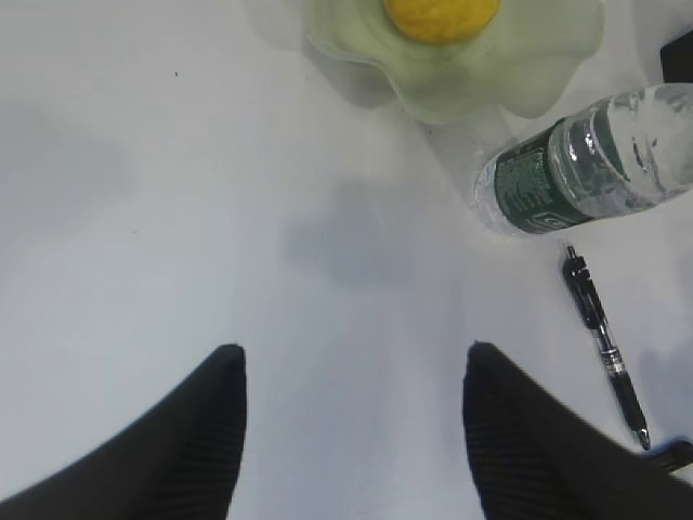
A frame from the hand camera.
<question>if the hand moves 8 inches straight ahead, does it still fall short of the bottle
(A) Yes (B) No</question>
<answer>B</answer>
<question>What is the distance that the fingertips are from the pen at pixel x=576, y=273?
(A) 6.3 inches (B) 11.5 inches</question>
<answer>B</answer>
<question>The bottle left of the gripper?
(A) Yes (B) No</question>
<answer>B</answer>
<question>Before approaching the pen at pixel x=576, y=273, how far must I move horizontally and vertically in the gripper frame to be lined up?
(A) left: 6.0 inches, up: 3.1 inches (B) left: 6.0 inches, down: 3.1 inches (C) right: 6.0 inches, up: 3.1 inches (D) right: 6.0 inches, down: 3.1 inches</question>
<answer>D</answer>
